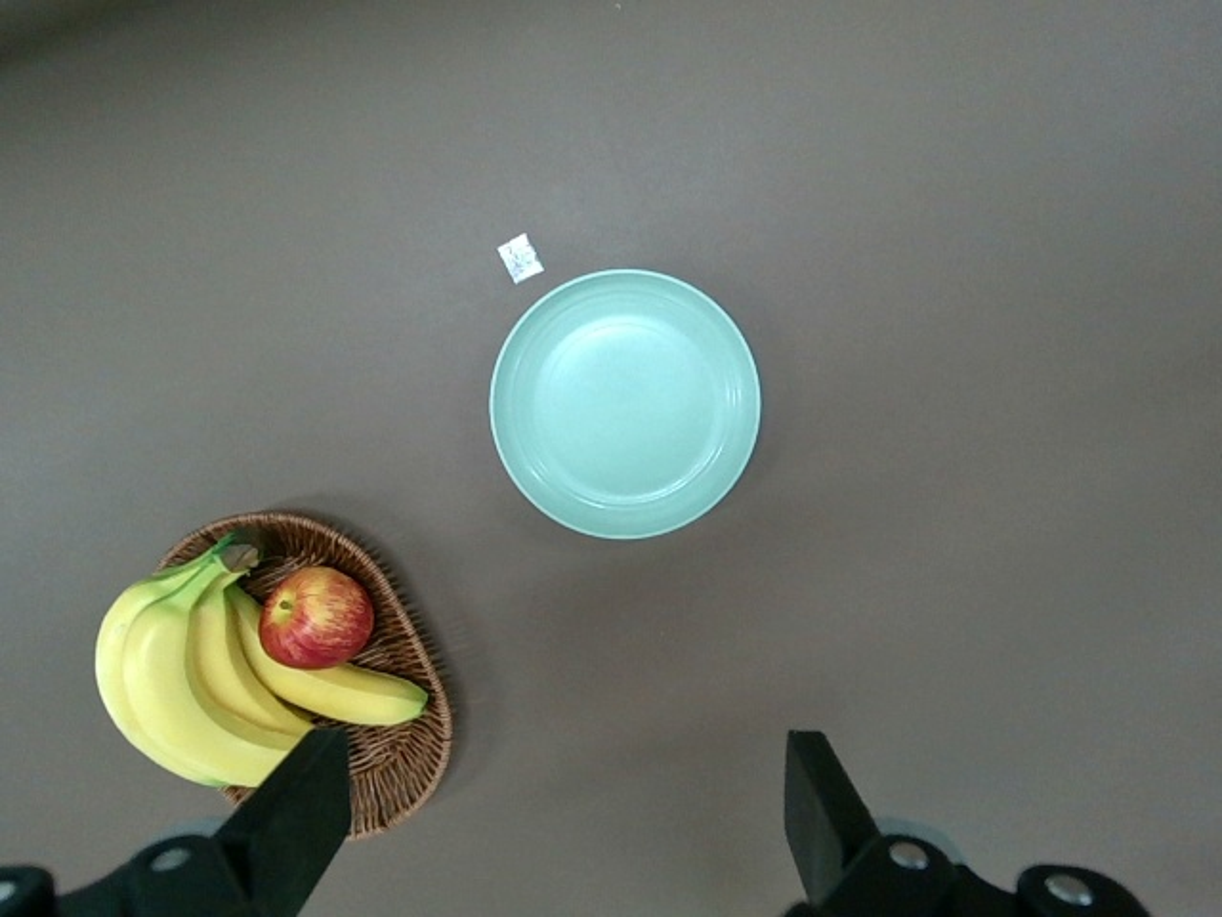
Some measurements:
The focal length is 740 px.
### Before the grasp: does the pale mint-green plate at pixel <625, 402> fit within a 30cm grip aperture? Yes or no?
Yes.

### Depth to the tiny white scrap at pixel <522, 256>, please.
54.5cm.

### Compute the depth of the pale mint-green plate at pixel <625, 402> in camera coordinates.
55.9cm.

### What's the distance to the brown wicker basket at pixel <411, 736> from the camera position?
60.0cm.

